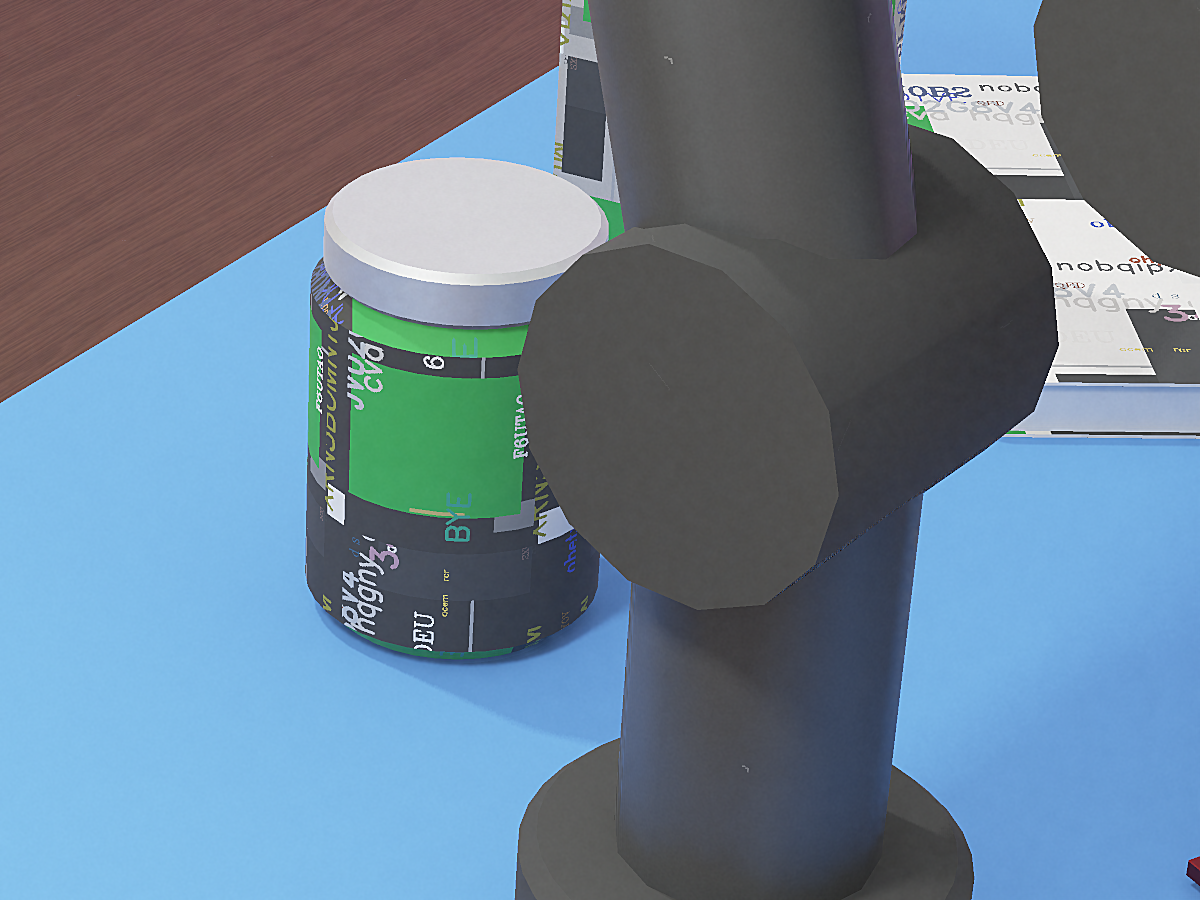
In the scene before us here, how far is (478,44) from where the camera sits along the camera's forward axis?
3.552 meters

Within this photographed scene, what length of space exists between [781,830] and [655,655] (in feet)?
0.152

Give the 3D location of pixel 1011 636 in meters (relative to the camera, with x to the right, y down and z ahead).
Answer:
(0.108, 0.049, 0.931)

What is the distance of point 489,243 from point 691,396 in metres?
0.186

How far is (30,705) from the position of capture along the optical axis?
2.877ft

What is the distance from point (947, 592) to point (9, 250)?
2.238m

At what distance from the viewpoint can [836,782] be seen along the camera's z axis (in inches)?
29.42

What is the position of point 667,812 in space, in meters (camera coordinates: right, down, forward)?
(0.014, 0.077, 0.755)

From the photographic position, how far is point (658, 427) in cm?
69.9

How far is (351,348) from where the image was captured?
867 mm

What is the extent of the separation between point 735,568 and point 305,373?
357 mm

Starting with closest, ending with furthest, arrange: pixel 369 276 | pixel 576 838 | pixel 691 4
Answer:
pixel 691 4, pixel 576 838, pixel 369 276

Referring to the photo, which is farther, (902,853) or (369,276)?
(369,276)

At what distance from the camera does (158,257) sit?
10.160 feet

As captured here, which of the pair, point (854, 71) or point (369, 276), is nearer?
point (854, 71)

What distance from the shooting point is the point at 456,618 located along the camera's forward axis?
89.3 cm

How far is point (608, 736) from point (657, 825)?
0.122 m

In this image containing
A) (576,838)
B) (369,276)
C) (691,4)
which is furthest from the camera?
(369,276)

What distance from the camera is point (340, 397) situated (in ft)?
2.878

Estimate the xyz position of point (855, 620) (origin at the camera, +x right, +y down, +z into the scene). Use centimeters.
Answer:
(5.2, 3.5, 72.8)

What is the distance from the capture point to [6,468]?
38.50 inches

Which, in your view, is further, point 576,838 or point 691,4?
point 576,838

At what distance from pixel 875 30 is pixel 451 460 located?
22.1 centimetres
